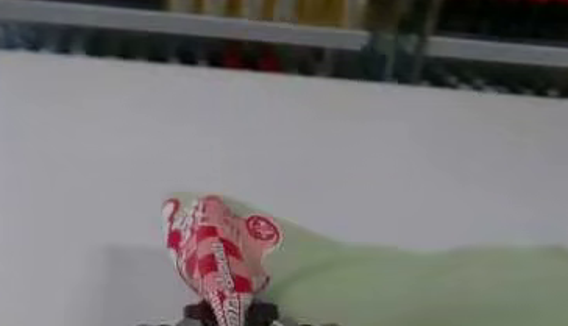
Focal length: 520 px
Input: The green shirt near column 464, row 320 is how far from the camera (cm)?
Output: approx. 29.7 centimeters
Input: depth of the point at column 512, row 130
I need it in cm.
Output: approx. 56.4 centimeters
Input: What distance is the point at column 227, row 195 from the camera at (cm)?
Output: approx. 36.0 centimeters
Input: Estimate the camera's range to the point at column 234, row 166. I need it in cm.
Output: approx. 39.9 centimeters
